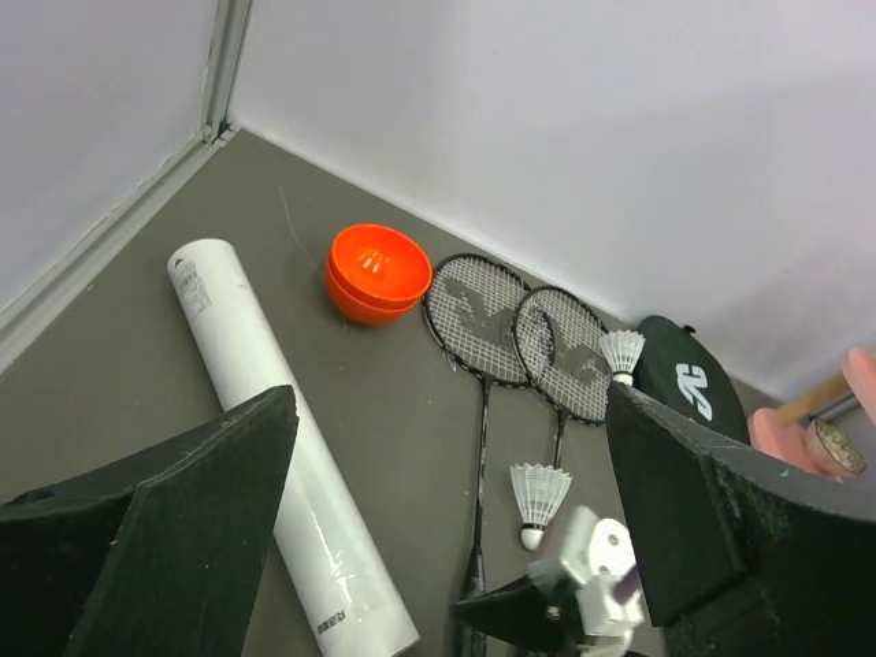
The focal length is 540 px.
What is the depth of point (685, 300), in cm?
90.3
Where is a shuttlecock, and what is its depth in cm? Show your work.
Position in the image: (539, 486)
Endpoints: (541, 466), (541, 539)
Apparent size = 539 − 466 = 73 px
Actual size ≈ 7.1 cm
Distance from the camera = focal length × actual size ÷ apparent size = 540 × 7.1 ÷ 73 = 52.5 cm
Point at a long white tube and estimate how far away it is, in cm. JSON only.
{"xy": [351, 601], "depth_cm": 36.7}
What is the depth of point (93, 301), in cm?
48.5
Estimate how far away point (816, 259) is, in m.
0.826
